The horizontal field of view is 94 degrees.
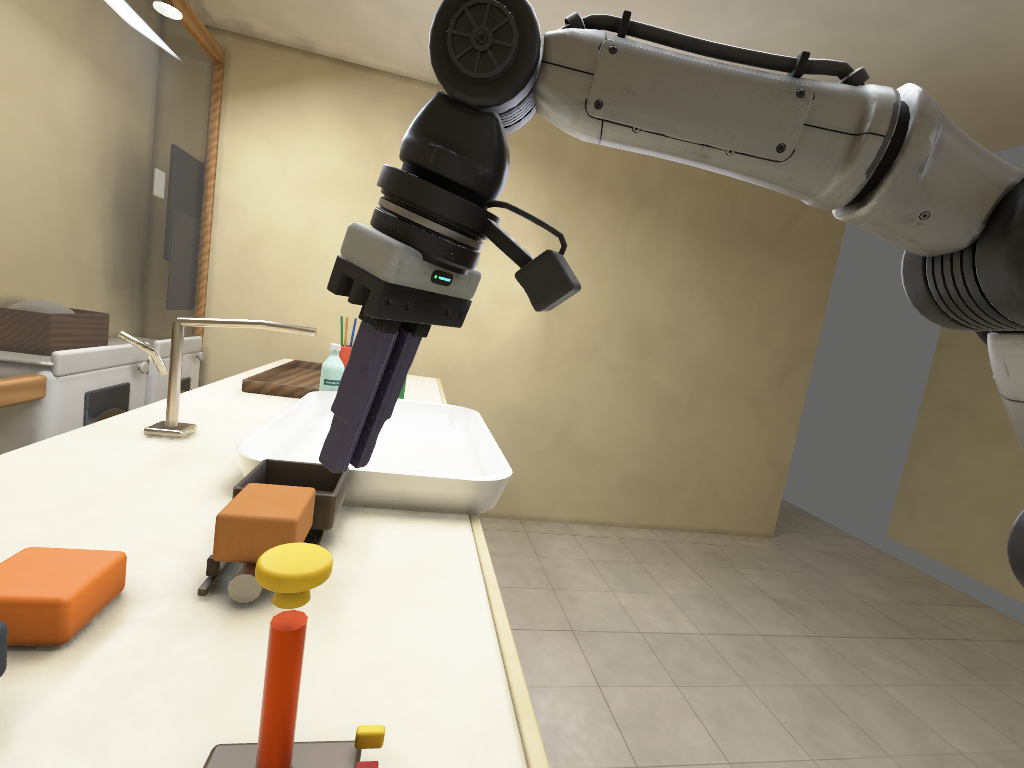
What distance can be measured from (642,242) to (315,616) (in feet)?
9.751

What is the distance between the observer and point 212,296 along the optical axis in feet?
8.660

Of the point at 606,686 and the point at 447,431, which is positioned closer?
the point at 447,431

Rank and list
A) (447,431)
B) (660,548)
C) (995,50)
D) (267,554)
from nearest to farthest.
(267,554) → (447,431) → (995,50) → (660,548)

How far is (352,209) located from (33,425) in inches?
68.62

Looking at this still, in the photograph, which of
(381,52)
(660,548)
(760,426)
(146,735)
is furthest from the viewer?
(760,426)

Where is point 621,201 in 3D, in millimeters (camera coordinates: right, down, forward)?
(692, -1153, 2992)

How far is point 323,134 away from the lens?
2.624 m

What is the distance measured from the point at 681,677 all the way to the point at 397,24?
121.50 inches

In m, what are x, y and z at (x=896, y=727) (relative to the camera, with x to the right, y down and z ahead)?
(1.459, 1.303, 1.797)

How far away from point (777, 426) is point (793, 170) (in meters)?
3.710

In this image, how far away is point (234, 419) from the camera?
129.1cm

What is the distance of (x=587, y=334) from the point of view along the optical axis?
121.24 inches

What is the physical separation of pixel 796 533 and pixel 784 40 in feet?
11.136

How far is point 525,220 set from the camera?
9.509 ft

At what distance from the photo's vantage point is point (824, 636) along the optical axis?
2.347m

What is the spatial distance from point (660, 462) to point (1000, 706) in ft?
6.094

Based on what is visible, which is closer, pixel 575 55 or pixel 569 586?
pixel 575 55

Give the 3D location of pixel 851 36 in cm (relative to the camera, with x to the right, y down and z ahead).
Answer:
(129.3, -132.4, 180.5)

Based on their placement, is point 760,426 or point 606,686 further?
point 760,426

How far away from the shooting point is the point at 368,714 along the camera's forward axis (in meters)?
0.430

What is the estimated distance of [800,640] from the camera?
2.279 m

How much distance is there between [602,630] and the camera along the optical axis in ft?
6.926
